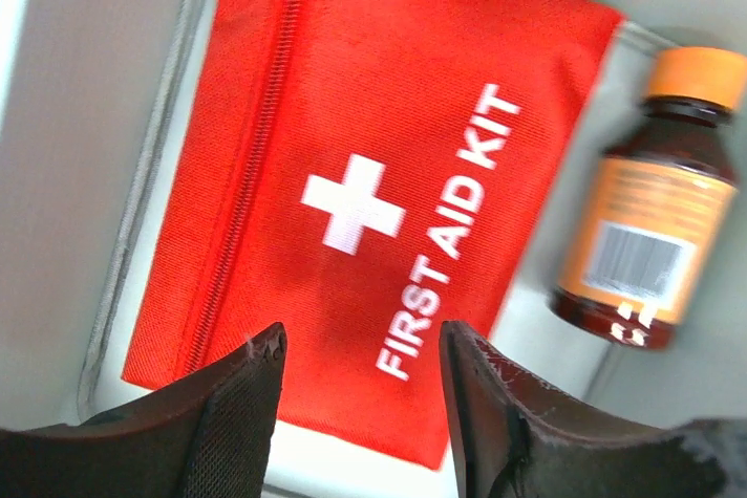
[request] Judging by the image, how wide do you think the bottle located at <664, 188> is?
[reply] about 1.6 in
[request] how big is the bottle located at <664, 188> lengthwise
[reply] about 3.8 in
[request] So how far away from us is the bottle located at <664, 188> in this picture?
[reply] about 5.5 in
